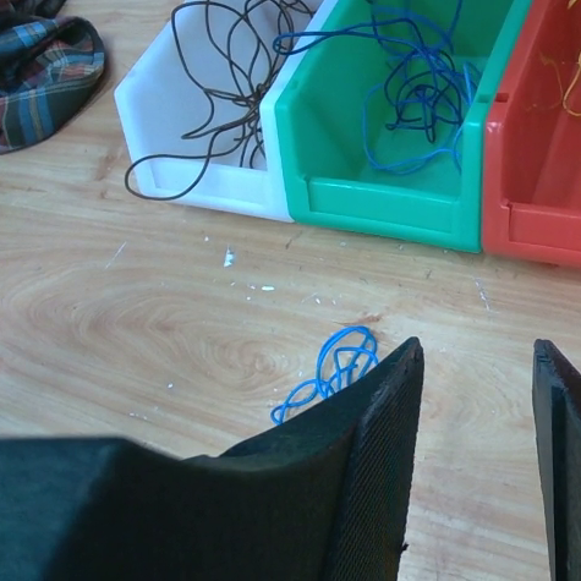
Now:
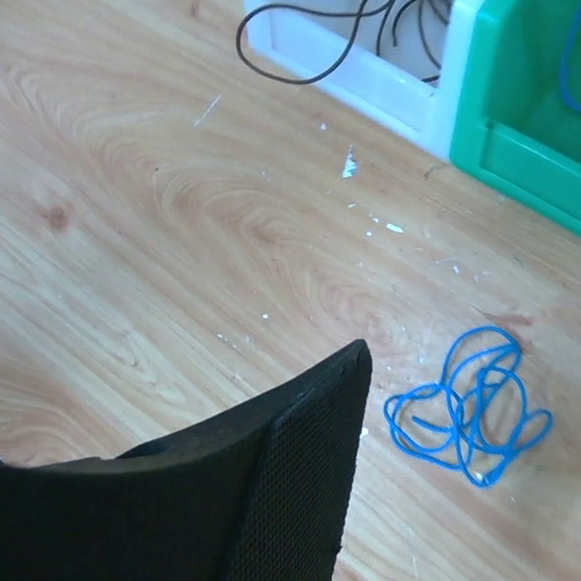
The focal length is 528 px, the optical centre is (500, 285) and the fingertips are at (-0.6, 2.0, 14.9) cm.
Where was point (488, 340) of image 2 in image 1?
[350, 341]
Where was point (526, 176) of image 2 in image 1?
[341, 205]
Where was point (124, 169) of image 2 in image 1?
[47, 316]
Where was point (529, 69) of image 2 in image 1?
[334, 145]
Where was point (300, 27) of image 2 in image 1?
[172, 165]
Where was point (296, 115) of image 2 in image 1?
[185, 237]
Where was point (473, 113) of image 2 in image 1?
[293, 172]
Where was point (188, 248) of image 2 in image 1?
[102, 356]
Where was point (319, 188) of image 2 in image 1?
[207, 280]
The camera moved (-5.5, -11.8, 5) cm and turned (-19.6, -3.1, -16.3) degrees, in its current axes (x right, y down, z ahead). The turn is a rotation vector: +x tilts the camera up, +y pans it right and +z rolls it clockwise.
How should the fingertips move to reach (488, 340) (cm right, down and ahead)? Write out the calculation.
In image 1: (350, 341)
Lens distortion: small
Without the rotation = (350, 341) rotated by (19.6, 3.1, 16.3) degrees = (392, 119)
Disparity in y = 119 - 340 = -221 px
Pixels from centre = 119 - 285 = -166 px
Depth = (focal length * move down - pixels from centre * move ahead) / disparity = (528 * (-11.8) - (-166) * 5) / (-221) = (-6230.4 - (-830)) / (-221) = -5400.4 / (-221) = 24.4 cm
Right of the camera = (x - centre x) * depth / focal length = (488 - 500) * 24.4 / 528 = -0.6 cm
Down from the camera = (y - centre y) * depth / focal length = (340 - 285) * 24.4 / 528 = 2.5 cm
Offset = (right, down, depth) - fingertips = (-0.6, 2.5, 24.4) - (-0.6, 2.0, 14.9) = (0.0, 0.5, 9.5) cm
Between the fingers? no
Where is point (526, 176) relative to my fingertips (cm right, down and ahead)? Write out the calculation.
In image 1: (341, 205)
Lens distortion: small
Without the rotation = (341, 205) rotated by (19.6, 3.1, 16.3) degrees = (412, -38)
Disparity in y = -38 - 176 = -214 px
Pixels from centre = -38 - 285 = -323 px
Depth = (focal length * move down - pixels from centre * move ahead) / disparity = (528 * (-11.8) - (-323) * 5) / (-214) = (-6230.4 - (-1615)) / (-214) = -4615.4 / (-214) = 21.6 cm
Right of the camera = (x - centre x) * depth / focal length = (526 - 500) * 21.6 / 528 = 1.1 cm
Down from the camera = (y - centre y) * depth / focal length = (176 - 285) * 21.6 / 528 = -4.5 cm
Offset = (right, down, depth) - fingertips = (1.1, -4.5, 21.6) - (-0.6, 2.0, 14.9) = (1.7, -6.5, 6.7) cm
Between the fingers? no
